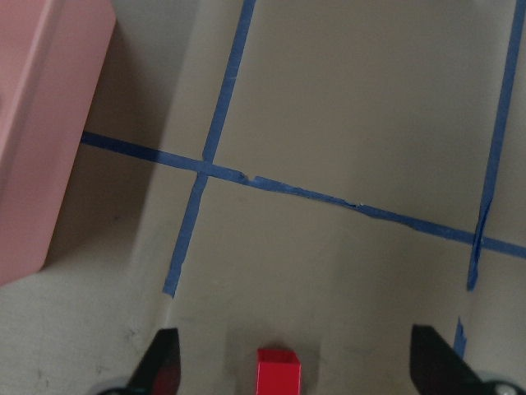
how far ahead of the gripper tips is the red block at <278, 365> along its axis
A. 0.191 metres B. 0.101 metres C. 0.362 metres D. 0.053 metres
B
